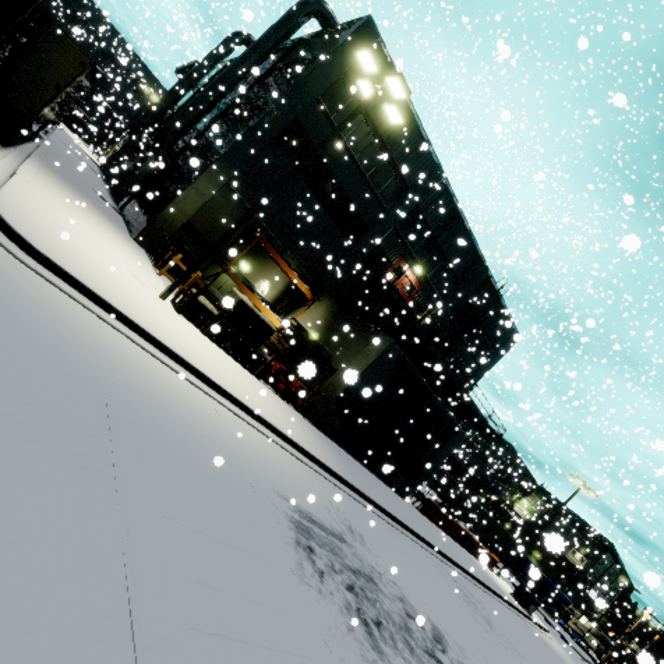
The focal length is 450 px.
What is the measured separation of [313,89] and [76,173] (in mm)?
12649

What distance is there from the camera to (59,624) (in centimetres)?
294

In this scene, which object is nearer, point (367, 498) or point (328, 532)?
point (328, 532)

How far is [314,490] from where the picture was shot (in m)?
11.2

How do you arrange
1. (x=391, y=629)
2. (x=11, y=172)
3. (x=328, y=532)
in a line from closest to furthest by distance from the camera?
(x=391, y=629) → (x=328, y=532) → (x=11, y=172)

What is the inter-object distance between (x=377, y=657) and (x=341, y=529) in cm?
402

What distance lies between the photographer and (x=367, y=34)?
21555 millimetres

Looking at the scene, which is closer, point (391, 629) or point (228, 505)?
point (228, 505)

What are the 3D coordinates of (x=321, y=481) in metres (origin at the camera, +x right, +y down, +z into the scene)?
(-0.28, 4.33, 12.63)

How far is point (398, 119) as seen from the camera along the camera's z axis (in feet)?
50.1

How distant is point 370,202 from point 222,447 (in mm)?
19682

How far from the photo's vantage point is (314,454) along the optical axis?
44.1 ft

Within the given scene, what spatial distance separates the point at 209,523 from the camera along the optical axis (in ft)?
18.5

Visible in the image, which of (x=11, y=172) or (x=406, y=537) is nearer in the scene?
(x=11, y=172)

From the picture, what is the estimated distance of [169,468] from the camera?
6.02 meters

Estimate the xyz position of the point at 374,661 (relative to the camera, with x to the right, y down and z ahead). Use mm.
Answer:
(609, 4678, 6049)

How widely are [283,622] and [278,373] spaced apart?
12737 mm

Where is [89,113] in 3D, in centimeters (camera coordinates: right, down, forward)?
(-3726, -3354, 7287)

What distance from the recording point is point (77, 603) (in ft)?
10.4

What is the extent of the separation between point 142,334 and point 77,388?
401 centimetres

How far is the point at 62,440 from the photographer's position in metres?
4.67

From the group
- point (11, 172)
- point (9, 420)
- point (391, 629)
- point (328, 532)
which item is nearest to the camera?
point (9, 420)

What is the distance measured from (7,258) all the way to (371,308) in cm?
2192
